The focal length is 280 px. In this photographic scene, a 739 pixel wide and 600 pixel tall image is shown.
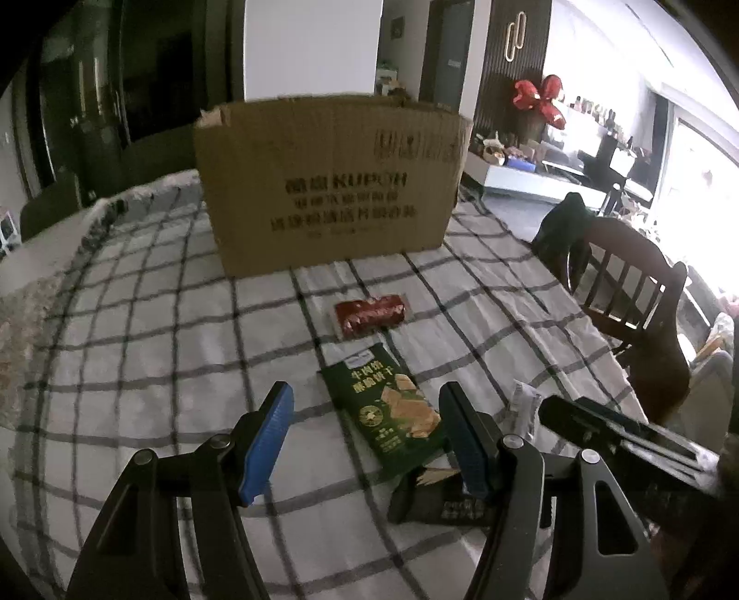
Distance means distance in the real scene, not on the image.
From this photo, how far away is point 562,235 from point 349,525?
0.48 m

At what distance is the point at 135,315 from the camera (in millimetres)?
214

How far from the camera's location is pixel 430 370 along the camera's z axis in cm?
20.4

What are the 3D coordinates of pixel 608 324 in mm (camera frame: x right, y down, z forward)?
(487, 22, 416)

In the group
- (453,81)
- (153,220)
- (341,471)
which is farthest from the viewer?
(453,81)

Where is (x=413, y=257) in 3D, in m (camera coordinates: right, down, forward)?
(0.050, -0.060, 0.295)

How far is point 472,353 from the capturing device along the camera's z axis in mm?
217

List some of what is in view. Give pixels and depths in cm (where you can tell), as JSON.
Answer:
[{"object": "wooden chair", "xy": [638, 286]}, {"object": "checked tablecloth", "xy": [153, 323], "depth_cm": 21.1}, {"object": "dark garment", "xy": [561, 226], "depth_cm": 36.8}]

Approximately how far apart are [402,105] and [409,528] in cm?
42.0

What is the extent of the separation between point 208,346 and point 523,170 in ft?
8.32

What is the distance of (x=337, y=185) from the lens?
21.5 cm

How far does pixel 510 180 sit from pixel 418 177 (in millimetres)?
2295

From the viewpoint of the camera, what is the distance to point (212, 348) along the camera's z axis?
7.92 inches

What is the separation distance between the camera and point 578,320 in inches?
9.59

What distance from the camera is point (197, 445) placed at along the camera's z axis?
0.15m

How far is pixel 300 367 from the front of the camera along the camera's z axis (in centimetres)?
19.9

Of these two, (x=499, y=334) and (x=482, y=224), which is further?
(x=482, y=224)

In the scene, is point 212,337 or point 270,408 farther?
point 212,337
